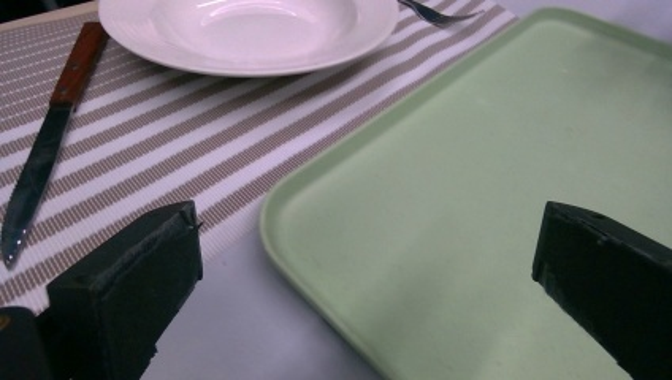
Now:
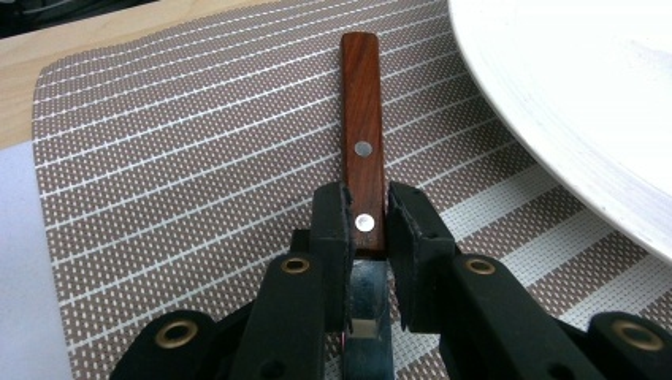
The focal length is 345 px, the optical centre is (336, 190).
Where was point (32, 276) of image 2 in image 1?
out of view
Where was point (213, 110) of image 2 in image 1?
out of view
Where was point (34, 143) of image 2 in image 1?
out of view
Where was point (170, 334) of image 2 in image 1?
on the gripper
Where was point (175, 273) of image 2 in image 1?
out of view
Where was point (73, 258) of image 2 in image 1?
out of view
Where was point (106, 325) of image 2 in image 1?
out of view
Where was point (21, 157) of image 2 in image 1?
out of view
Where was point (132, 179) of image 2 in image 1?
out of view
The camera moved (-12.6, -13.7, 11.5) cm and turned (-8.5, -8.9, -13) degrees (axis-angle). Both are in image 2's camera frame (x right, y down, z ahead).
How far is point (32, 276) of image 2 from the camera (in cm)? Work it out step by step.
Same point in image 1: out of view, so can't triangulate
Estimated depth ≈ 10.1 cm
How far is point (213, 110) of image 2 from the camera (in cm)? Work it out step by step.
Same point in image 1: out of view, so can't triangulate
Estimated depth ≈ 13.4 cm
